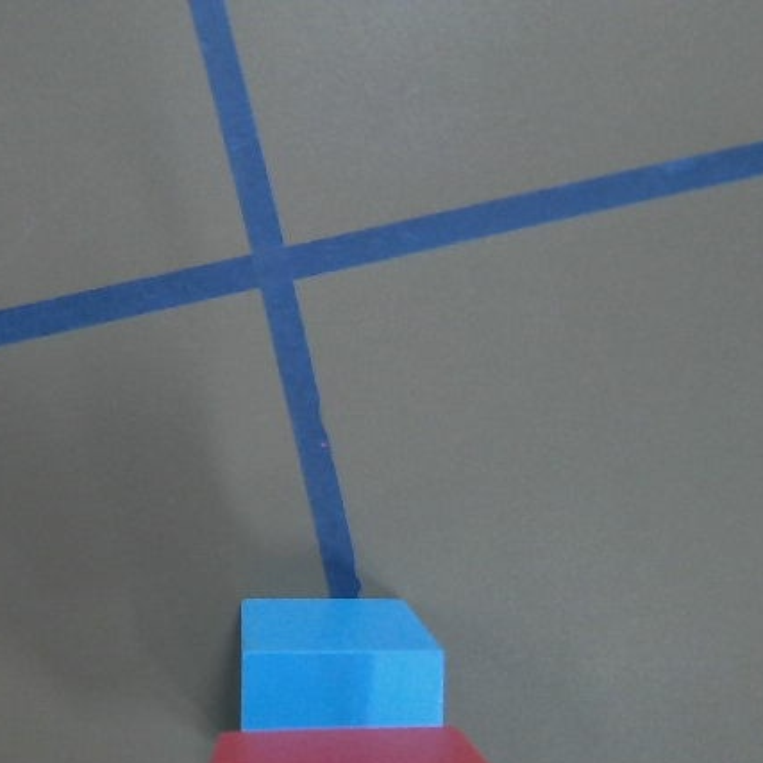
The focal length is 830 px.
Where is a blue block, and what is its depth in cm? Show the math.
Pixel: (326, 662)
Edges: (242, 664), (442, 664)
Size in pixels = 442 - 242 = 200 px
True size ~ 4.8 cm
Distance = focal length * true size / size in pixels = 830 * 4.8 / 200 = 19.9 cm
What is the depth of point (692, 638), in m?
0.26
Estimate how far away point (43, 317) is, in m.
0.24
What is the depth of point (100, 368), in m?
0.24
